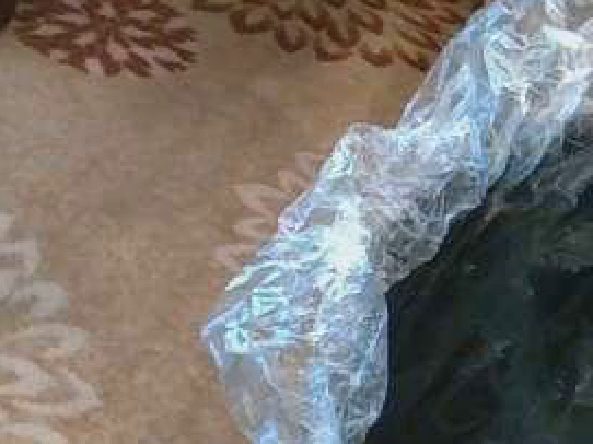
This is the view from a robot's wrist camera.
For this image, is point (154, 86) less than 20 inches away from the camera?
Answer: no
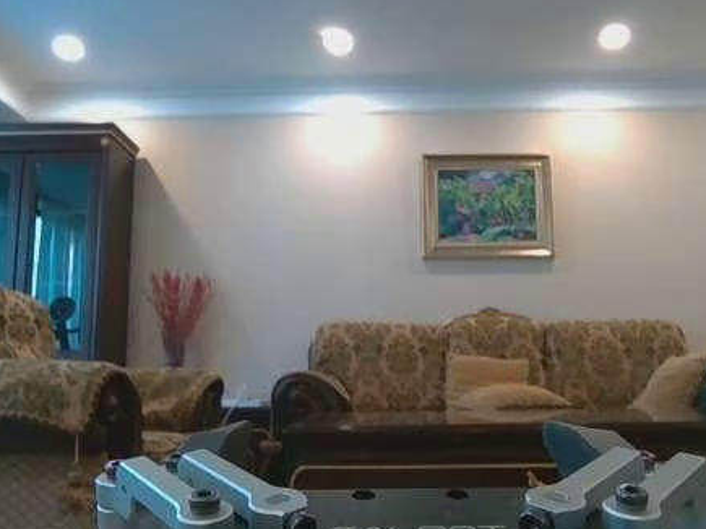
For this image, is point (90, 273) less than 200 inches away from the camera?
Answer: yes
